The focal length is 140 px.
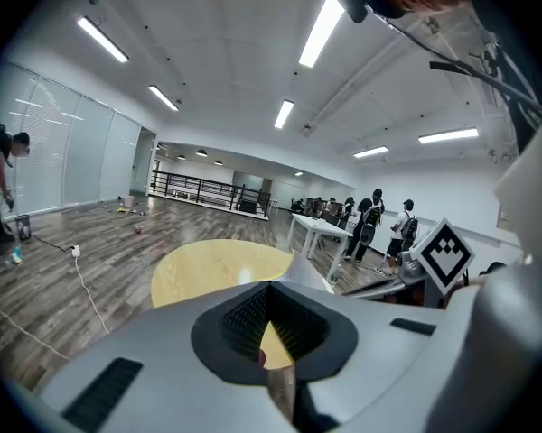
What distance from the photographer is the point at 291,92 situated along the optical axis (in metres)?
2.681

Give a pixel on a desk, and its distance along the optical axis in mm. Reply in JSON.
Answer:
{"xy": [320, 225], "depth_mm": 1619}

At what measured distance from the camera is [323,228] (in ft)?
5.056

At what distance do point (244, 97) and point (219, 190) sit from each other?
10.688 ft

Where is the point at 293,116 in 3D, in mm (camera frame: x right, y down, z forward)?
(688, -3072, 3657)

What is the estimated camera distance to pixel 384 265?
288.3cm

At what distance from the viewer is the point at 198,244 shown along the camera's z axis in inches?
20.98

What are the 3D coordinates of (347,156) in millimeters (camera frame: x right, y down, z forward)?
(3082, -2433, 4892)

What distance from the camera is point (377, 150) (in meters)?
2.963

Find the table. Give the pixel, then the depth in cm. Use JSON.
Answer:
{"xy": [204, 265], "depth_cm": 41.1}

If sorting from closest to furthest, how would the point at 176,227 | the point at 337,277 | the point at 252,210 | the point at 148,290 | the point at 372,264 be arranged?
the point at 148,290 → the point at 337,277 → the point at 176,227 → the point at 372,264 → the point at 252,210

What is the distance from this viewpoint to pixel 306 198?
575.5 cm

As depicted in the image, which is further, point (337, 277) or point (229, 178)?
point (229, 178)

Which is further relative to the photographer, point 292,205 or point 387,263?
point 292,205

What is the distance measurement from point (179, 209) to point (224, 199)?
1.868 metres

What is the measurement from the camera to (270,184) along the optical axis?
558.0 cm

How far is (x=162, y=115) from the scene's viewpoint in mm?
3308

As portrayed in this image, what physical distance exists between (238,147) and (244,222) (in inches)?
102.52

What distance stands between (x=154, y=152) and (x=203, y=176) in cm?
208.6
